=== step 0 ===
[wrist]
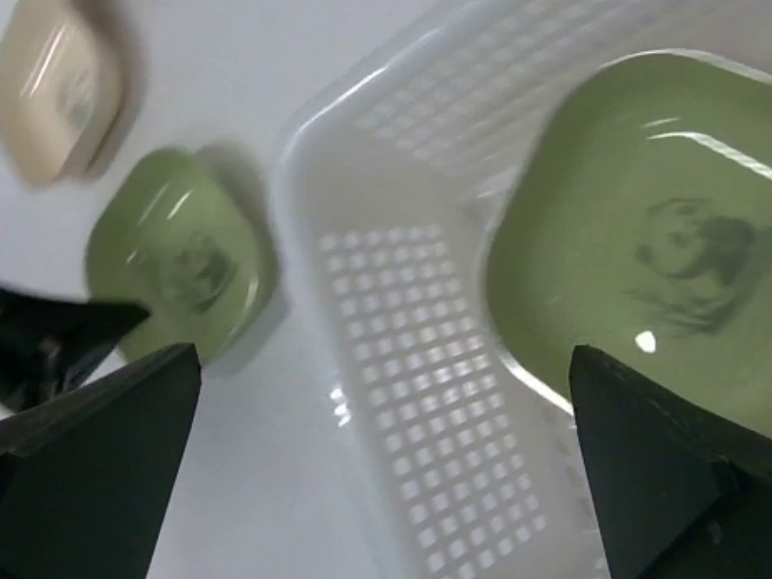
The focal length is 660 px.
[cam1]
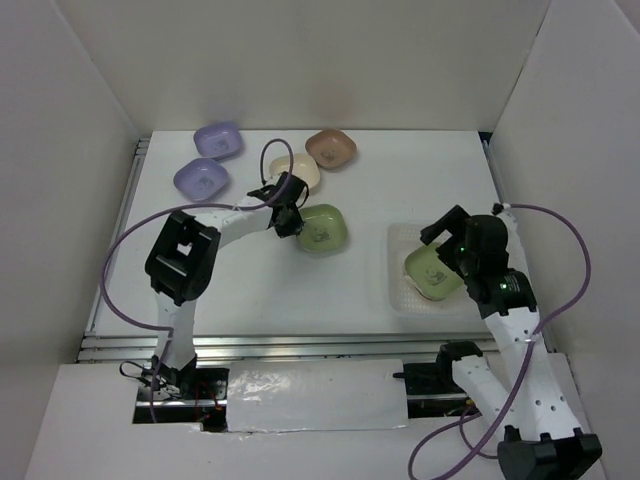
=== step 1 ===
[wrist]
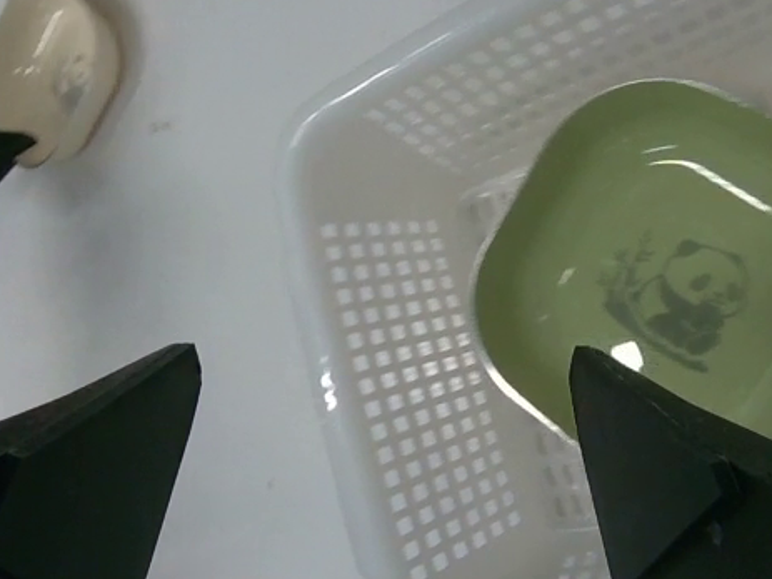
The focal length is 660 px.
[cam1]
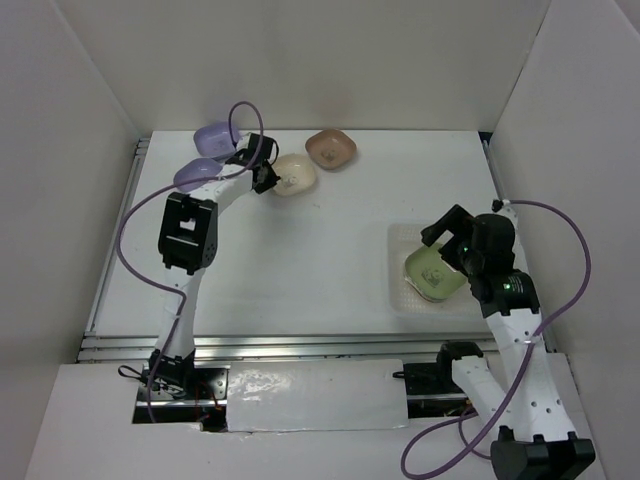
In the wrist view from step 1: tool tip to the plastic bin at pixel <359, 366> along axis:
7.5 cm
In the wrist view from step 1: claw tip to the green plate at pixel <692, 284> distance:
18.2 cm
